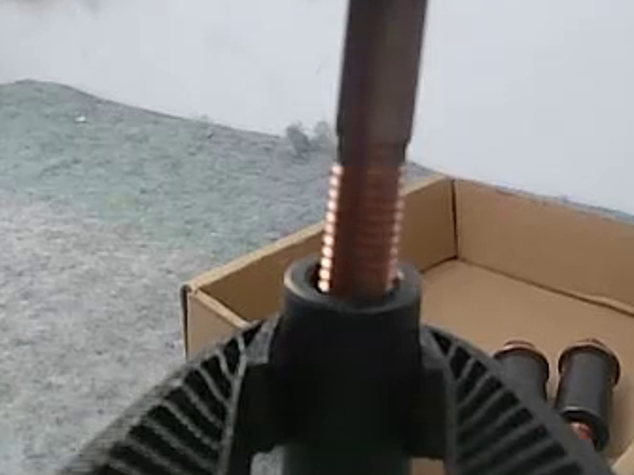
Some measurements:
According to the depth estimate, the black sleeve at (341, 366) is 111mm from the camera.
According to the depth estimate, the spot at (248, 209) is 446mm from the camera.
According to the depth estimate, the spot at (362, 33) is 96mm from the camera.
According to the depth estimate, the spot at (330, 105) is 525mm from the camera.
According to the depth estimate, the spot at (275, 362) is 118mm from the camera.
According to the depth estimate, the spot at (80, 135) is 564mm from the camera.
